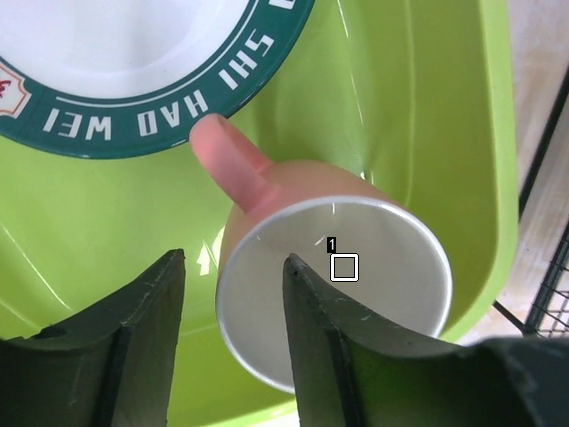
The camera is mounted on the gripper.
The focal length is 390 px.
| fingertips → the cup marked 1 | 7.1 centimetres |
